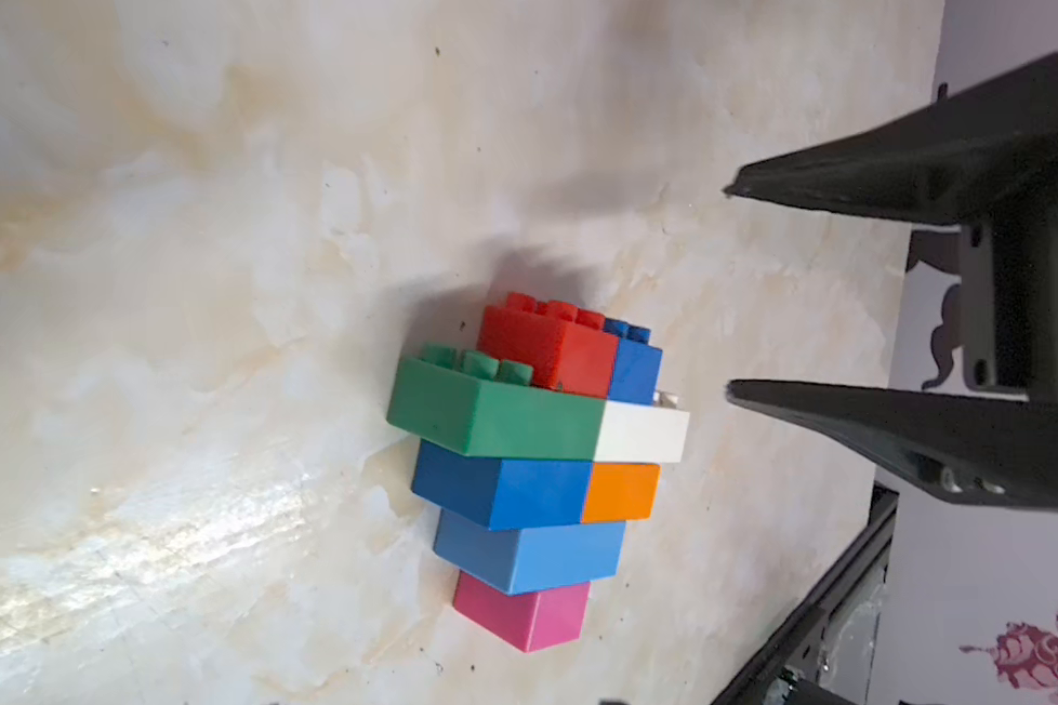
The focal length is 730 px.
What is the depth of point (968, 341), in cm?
22.6
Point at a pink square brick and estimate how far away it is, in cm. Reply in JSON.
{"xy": [536, 622], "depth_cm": 22.8}
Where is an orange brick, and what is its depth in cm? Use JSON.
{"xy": [622, 482], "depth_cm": 24.6}
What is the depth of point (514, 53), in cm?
21.9
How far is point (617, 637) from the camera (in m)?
0.33
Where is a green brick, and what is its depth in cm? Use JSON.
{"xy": [485, 418], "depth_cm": 18.9}
